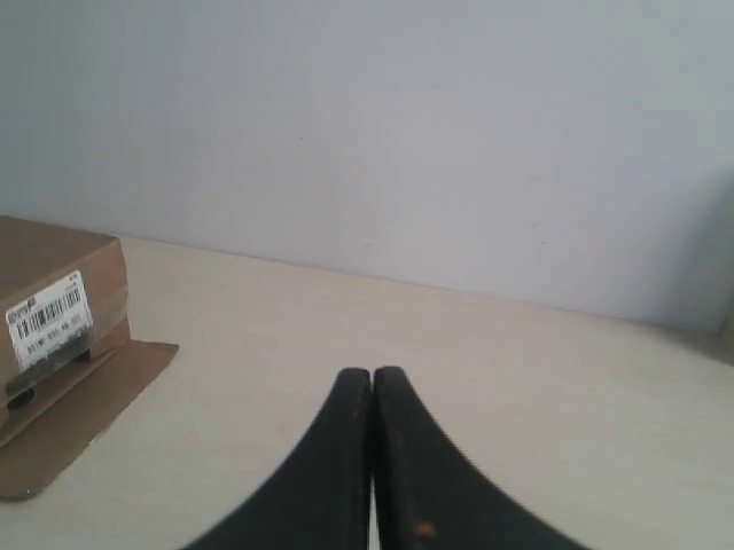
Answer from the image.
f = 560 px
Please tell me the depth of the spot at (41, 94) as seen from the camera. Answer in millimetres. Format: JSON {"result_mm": 716}
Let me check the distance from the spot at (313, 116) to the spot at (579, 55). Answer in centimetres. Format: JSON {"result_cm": 28.9}
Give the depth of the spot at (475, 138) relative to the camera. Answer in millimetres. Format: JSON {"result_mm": 623}
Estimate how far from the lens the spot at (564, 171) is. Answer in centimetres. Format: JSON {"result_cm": 61.6}
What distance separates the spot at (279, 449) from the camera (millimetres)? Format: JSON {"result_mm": 422}
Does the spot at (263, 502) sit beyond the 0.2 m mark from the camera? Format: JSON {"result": false}
